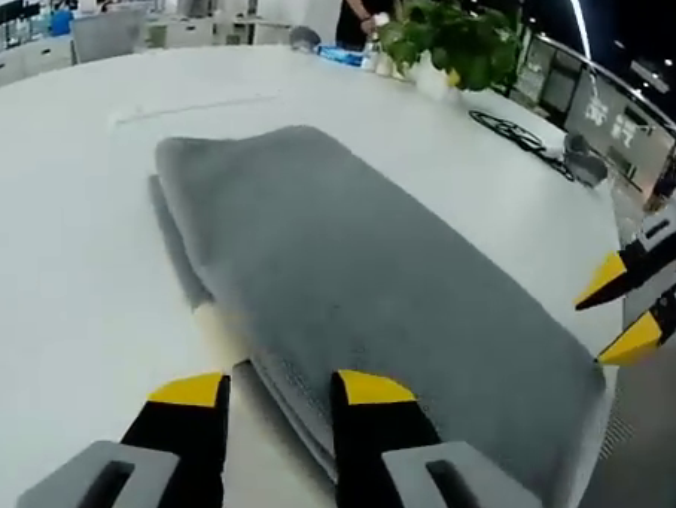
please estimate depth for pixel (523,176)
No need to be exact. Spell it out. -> four hundred fifty-seven millimetres
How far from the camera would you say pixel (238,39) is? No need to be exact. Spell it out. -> three thousand five hundred twenty-two millimetres
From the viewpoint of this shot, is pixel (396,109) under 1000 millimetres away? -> yes
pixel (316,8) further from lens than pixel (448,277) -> yes
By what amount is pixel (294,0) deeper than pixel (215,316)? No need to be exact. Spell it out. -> two thousand three hundred fifty-eight millimetres
